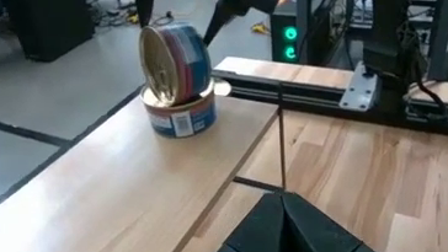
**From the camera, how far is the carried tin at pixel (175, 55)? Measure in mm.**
410 millimetres

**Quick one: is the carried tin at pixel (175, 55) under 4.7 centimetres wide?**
no

